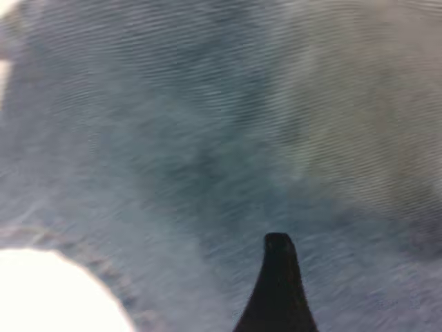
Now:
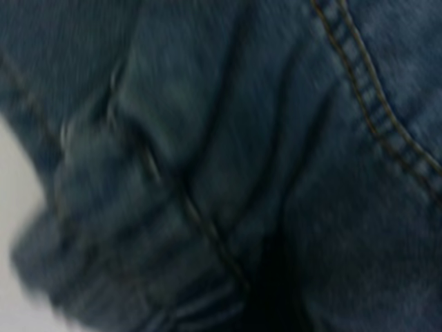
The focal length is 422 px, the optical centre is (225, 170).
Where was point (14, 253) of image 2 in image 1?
out of view
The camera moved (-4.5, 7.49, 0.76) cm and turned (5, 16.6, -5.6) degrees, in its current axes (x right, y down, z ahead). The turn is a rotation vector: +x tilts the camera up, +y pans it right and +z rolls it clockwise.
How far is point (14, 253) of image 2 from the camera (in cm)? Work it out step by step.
Same point in image 1: out of view, so can't triangulate
Estimated depth ~ 17.8 cm
